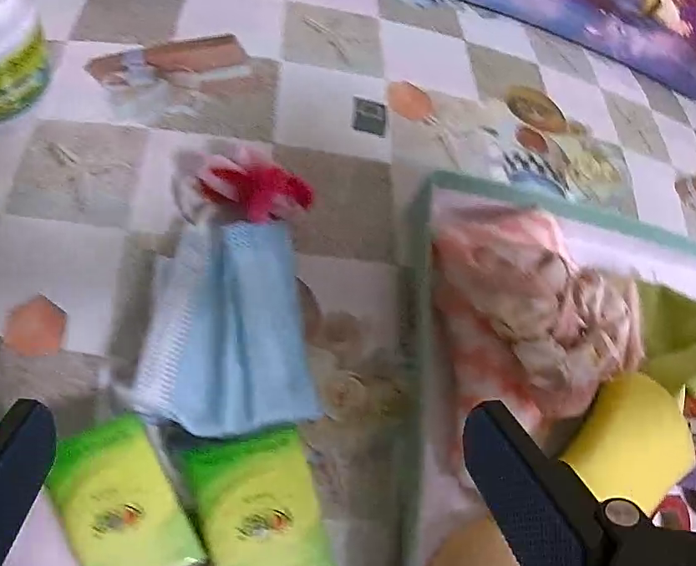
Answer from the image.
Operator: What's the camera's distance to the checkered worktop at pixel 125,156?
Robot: Around 23.6 centimeters
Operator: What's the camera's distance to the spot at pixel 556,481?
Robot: Around 8.5 centimeters
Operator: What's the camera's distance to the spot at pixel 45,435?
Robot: Around 9.5 centimeters
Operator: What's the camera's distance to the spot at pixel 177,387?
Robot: Around 19.1 centimeters
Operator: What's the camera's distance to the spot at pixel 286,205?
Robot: Around 22.6 centimeters
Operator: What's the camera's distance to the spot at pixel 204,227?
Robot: Around 22.0 centimeters
